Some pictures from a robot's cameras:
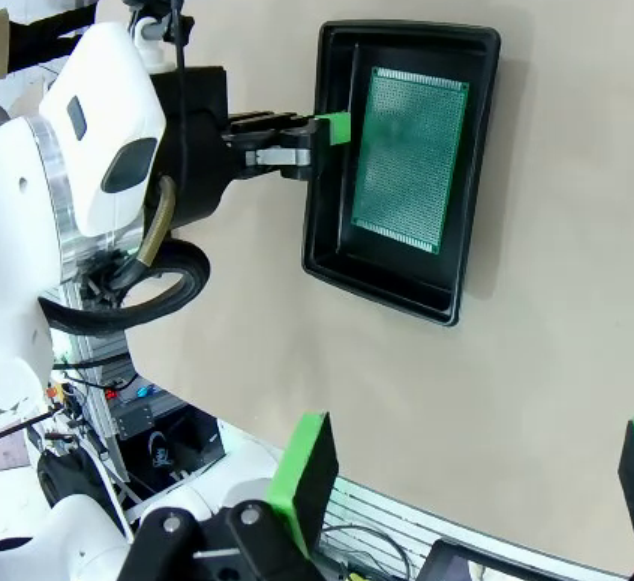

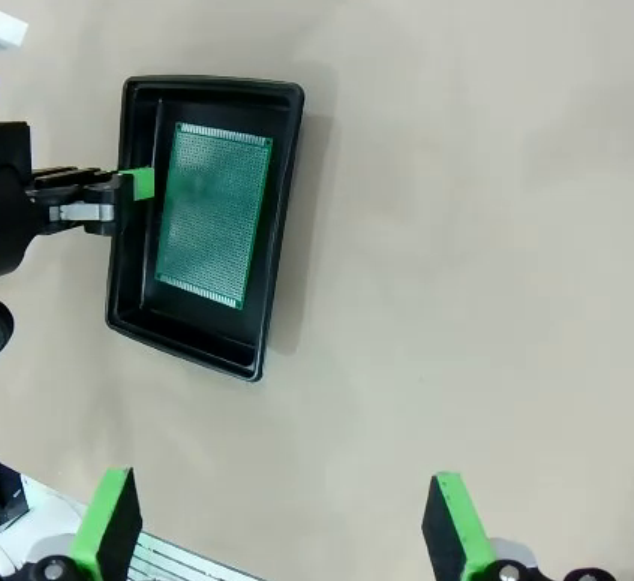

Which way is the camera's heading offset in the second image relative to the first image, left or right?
right
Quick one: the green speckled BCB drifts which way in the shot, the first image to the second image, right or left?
left
